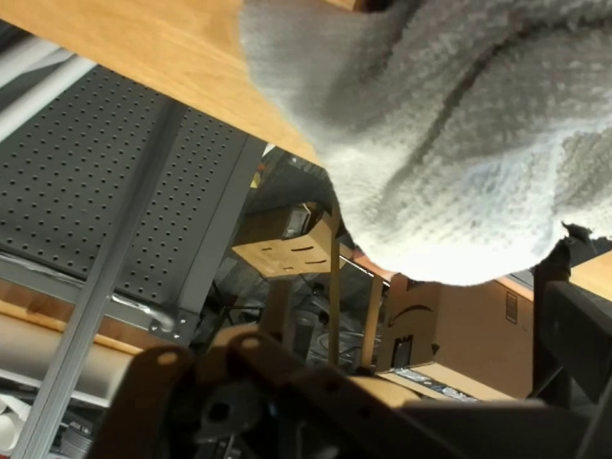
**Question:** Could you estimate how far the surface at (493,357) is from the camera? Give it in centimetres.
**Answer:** 103.2 centimetres.

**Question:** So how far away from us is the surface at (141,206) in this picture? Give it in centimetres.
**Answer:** 82.1 centimetres.

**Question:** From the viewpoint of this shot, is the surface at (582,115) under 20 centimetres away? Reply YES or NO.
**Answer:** YES.

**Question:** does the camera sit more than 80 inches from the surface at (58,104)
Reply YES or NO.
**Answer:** NO.

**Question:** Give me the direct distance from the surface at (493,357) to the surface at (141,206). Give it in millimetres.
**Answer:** 806 millimetres.

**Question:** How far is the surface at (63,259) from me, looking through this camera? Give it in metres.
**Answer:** 0.843 metres.

